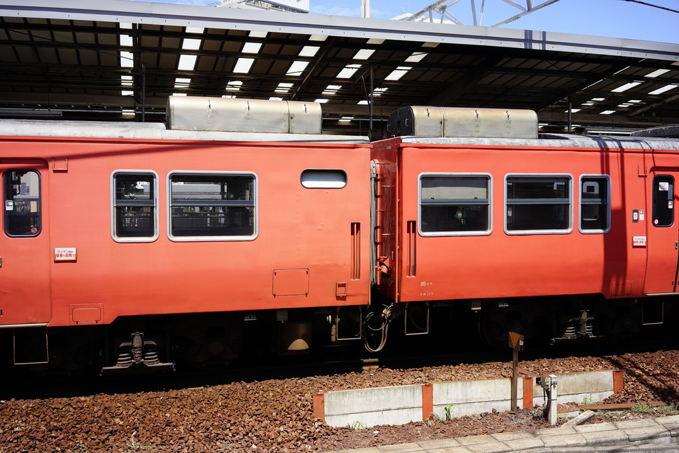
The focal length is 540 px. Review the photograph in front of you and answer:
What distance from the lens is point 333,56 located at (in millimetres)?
11820

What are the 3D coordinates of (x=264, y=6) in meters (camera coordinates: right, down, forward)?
(-9.56, -27.99, 69.00)

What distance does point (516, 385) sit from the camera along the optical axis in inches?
253

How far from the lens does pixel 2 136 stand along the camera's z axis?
6316mm

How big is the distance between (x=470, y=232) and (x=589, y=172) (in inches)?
85.1

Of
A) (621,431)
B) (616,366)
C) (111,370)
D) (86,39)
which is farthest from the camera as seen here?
(86,39)

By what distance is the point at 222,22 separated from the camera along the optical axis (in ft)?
32.1

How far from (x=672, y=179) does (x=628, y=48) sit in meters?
4.86

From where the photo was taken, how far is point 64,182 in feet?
21.2

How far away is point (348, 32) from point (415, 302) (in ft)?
18.0

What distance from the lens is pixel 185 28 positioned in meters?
10.2

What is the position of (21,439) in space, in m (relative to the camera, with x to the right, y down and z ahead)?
(-3.22, 2.16, 5.48)

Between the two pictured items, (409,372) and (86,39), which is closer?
(409,372)

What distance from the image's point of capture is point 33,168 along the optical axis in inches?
253

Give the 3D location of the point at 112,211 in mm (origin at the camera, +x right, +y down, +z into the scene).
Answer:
(-2752, -181, 6547)

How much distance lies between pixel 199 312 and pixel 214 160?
2.03 metres

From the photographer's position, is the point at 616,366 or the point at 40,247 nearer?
the point at 40,247

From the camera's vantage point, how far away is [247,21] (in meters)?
9.90

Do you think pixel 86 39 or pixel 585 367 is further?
pixel 86 39

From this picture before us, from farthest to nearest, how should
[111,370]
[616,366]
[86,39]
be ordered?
[86,39]
[616,366]
[111,370]

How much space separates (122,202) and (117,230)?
1.17 feet

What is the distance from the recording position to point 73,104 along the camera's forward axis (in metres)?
14.9

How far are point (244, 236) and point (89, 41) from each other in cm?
631
